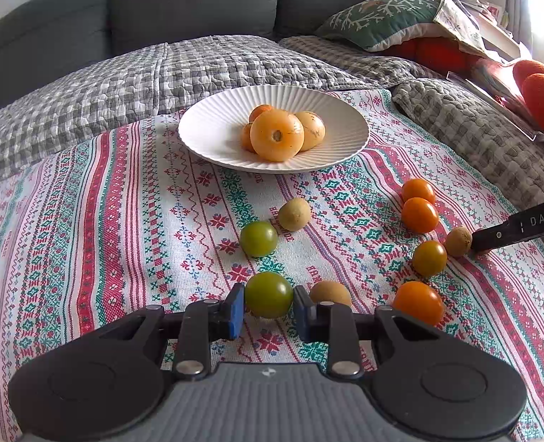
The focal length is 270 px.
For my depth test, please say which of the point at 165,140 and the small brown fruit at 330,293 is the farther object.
The point at 165,140
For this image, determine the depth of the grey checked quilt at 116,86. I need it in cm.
Roughly 33.3 cm
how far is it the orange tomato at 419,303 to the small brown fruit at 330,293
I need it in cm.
Roughly 6.0 cm
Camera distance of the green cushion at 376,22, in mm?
Roughly 446 mm
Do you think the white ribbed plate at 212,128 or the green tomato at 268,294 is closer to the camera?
The green tomato
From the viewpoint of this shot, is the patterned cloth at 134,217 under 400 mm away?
Yes
